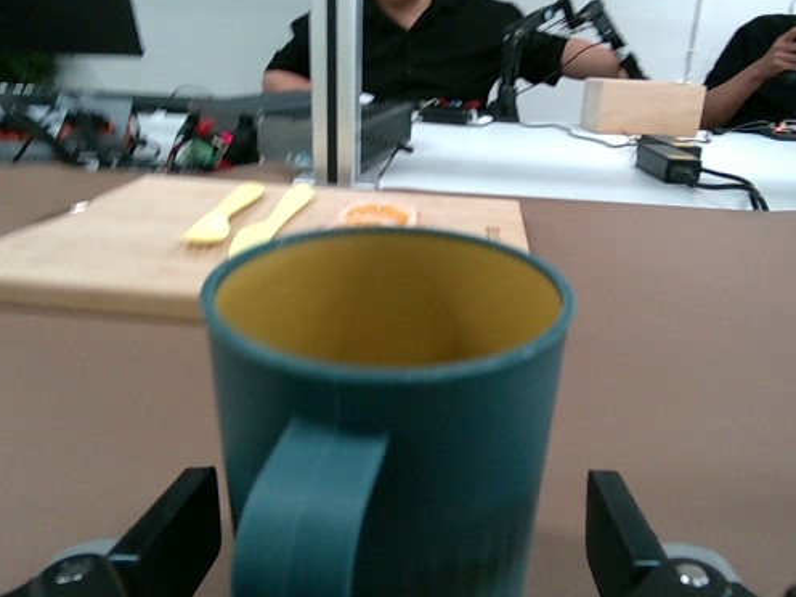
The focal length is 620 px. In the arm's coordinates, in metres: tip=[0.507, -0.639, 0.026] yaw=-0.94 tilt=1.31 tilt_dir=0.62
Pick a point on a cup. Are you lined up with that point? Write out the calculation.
Cup: pixel (398, 355)
Going straight down, the gripper lands at: (400, 593)
Offset right in the image: about -0.003 m
Offset up in the image: about 0.027 m
Image right, in the arm's axes = (cos(yaw), sin(yaw)) = (cos(-0.94), sin(-0.94)) = (0.590, -0.808)
Image up, in the arm's axes = (-sin(yaw), cos(yaw)) = (0.808, 0.590)
Move = offset right * image right + offset up * image up = -0.003 * (0.590, -0.808) + 0.027 * (0.808, 0.590) = (0.020, 0.018) m
Goal = tip + move = (0.507, -0.639) + (0.020, 0.018) = (0.527, -0.621) m
Distance to move = sqrt(0.020^2 + 0.018^2) = 0.027 m
Lined up (within 0.02 m)? 0.027 >= 0.02, so no
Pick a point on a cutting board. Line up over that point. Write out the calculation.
Cutting board: pixel (117, 255)
Going straight down, the gripper lands at: (400, 593)
Offset right in the image: about -0.180 m
Offset up in the image: about 0.215 m
Image right, in the arm's axes = (cos(yaw), sin(yaw)) = (cos(-0.94), sin(-0.94)) = (0.590, -0.808)
Image up, in the arm's axes = (-sin(yaw), cos(yaw)) = (0.808, 0.590)
Move = offset right * image right + offset up * image up = -0.180 * (0.590, -0.808) + 0.215 * (0.808, 0.590) = (0.068, 0.272) m
Goal = tip + move = (0.507, -0.639) + (0.068, 0.272) = (0.575, -0.367) m
Distance to move = sqrt(0.068^2 + 0.272^2) = 0.280 m
Already lined up (within 0.02 m)? 0.280 >= 0.02, so no
